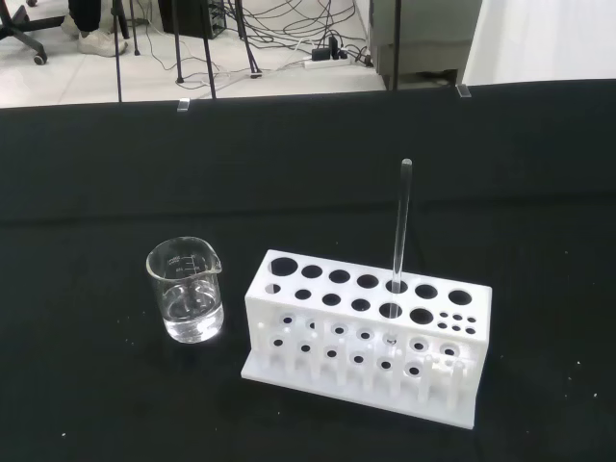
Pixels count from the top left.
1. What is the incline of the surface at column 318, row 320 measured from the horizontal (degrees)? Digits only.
88
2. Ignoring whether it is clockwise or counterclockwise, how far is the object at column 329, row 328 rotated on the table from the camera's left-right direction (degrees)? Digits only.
17
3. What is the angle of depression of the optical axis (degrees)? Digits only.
40
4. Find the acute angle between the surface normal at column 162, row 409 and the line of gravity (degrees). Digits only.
0
